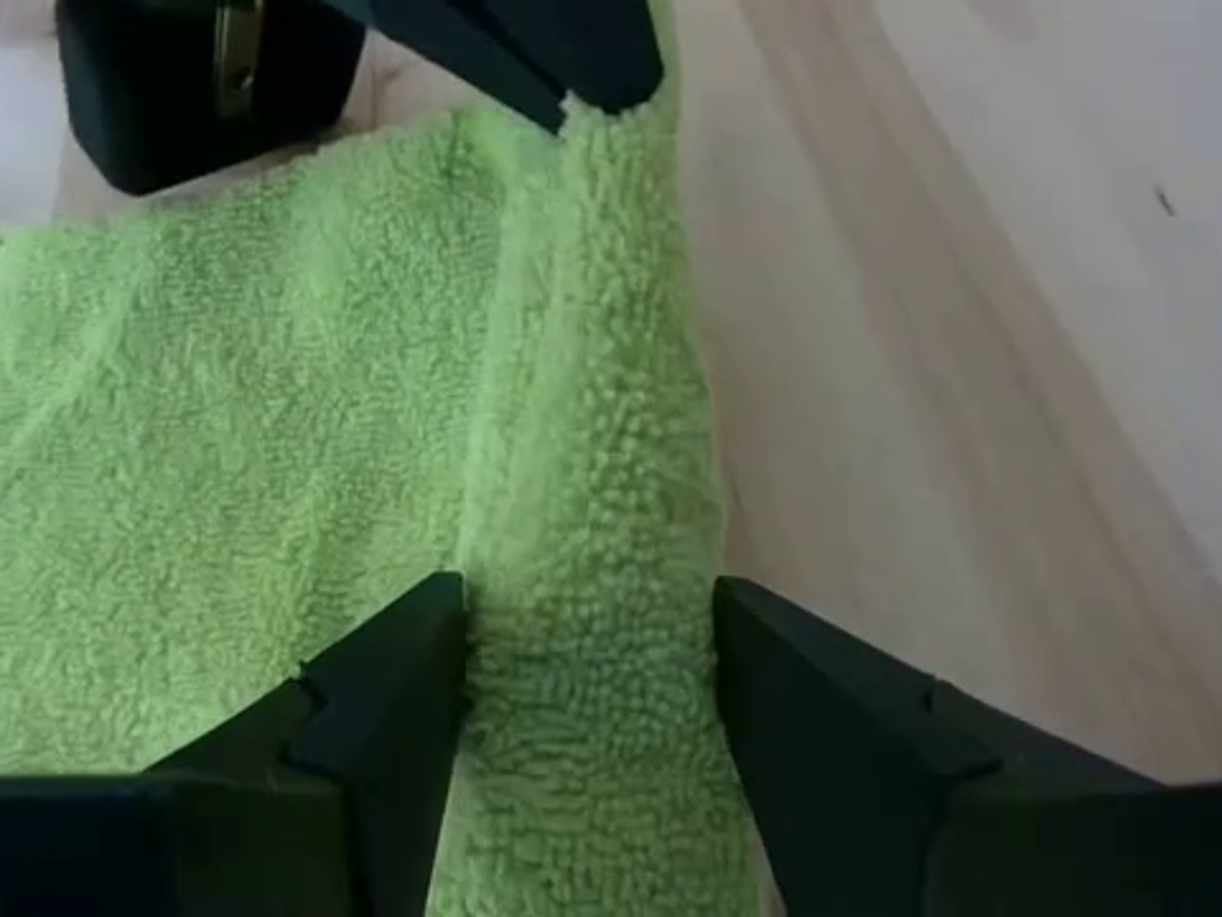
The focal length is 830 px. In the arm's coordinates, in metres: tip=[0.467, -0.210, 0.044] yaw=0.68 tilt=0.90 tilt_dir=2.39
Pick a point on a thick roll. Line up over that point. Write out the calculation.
Thick roll: at (589, 485)
Spot straight below the gripper: (589, 612)
Error right in the image: about 0.001 m
Error up in the image: about 0.013 m
Image right, in the arm's axes = (cos(yaw), sin(yaw)) = (cos(0.68), sin(0.68)) = (0.778, 0.629)
Image up, in the arm's axes = (-sin(yaw), cos(yaw)) = (-0.629, 0.778)
Move = error right * image right + error up * image up = 0.001 * (0.778, 0.629) + 0.013 * (-0.629, 0.778) = (-0.007, 0.011) m
Goal = tip + move = (0.467, -0.210) + (-0.007, 0.011) = (0.460, -0.199) m
Distance to move = sqrt((-0.007)^2 + 0.011^2) = 0.013 m
Lined up to begin with (within 0.02 m)? 0.013 < 0.02, so yes
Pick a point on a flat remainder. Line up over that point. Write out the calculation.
Flat remainder: at (75, 485)
Spot straight below the gripper: (589, 612)
Error right in the image: about -0.106 m
Error up in the image: about 0.044 m
Image right, in the arm's axes = (cos(yaw), sin(yaw)) = (cos(0.68), sin(0.68)) = (0.778, 0.629)
Image up, in the arm's axes = (-sin(yaw), cos(yaw)) = (-0.629, 0.778)
Move = error right * image right + error up * image up = -0.106 * (0.778, 0.629) + 0.044 * (-0.629, 0.778) = (-0.110, -0.032) m
Goal = tip + move = (0.467, -0.210) + (-0.110, -0.032) = (0.357, -0.242) m
Distance to move = sqrt((-0.110)^2 + (-0.032)^2) = 0.115 m
Lined up to begin with (within 0.02 m)? 0.115 >= 0.02, so no
